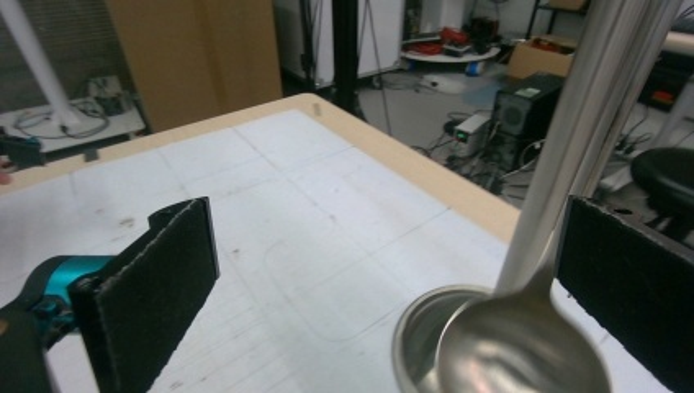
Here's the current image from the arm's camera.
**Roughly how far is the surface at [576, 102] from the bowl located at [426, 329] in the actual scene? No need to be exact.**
22 centimeters

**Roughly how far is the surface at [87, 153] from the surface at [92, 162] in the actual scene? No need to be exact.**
4 centimeters

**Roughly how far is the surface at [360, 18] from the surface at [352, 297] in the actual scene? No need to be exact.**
157 centimeters

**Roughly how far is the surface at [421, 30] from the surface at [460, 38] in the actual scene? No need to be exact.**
37 centimeters

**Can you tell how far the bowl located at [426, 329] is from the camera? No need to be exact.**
31 centimeters

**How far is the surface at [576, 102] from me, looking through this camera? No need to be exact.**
16 centimeters

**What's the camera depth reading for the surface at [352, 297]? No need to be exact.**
34 centimeters

